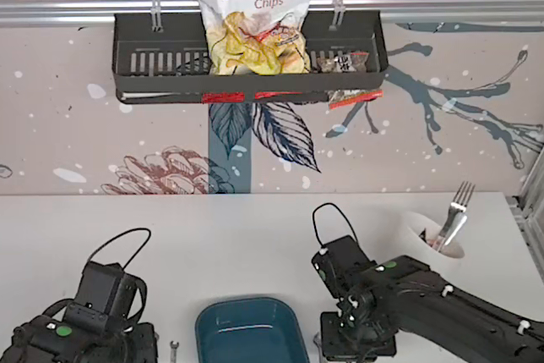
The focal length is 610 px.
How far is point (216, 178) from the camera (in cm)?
124.5
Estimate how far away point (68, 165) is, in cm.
121.5
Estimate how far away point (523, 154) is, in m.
1.222
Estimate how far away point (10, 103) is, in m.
1.110
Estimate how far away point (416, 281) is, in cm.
67.4
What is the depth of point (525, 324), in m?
0.554
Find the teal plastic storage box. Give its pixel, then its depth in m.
(255, 359), 1.003 m
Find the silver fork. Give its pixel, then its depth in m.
(459, 207), 1.052 m
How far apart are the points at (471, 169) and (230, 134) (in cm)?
49.5
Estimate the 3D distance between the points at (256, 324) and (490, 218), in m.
0.547
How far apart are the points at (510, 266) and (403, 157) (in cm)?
28.7
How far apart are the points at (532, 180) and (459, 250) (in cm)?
33.0
